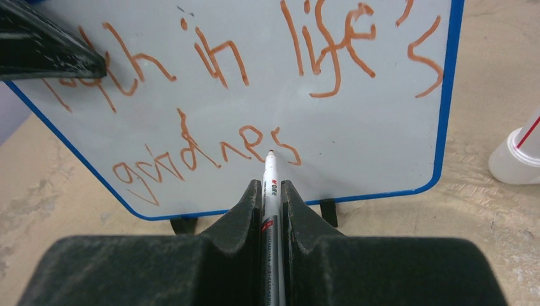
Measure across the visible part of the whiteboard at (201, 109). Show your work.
Actual size ≈ 30.3 cm
Edge pixels: (32, 109), (448, 109)
Size in the image = 448 - 32 = 416 px
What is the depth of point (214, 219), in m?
0.300
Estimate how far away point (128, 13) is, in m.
0.159
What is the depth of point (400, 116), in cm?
18.7
